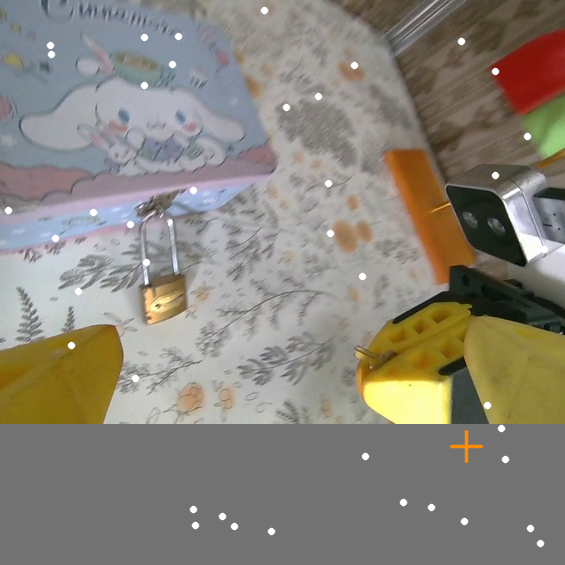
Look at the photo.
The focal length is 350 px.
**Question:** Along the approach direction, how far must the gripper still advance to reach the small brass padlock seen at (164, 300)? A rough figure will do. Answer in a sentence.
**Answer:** The forward offset of the small brass padlock seen at (164, 300) from the gripper's fingertips along the tool axis is 11 centimeters.

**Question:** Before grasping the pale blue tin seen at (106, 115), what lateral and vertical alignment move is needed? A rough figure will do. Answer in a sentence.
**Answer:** For the TCP to aim directly at the pale blue tin seen at (106, 115), the required in-plane correction is 10 centimeters to the left and 4 centimeters up.

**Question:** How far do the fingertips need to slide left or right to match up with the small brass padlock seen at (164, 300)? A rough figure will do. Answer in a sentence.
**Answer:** With respect to the gripper tips, the lateral displacement of the small brass padlock seen at (164, 300) is 8 centimeters to the left.

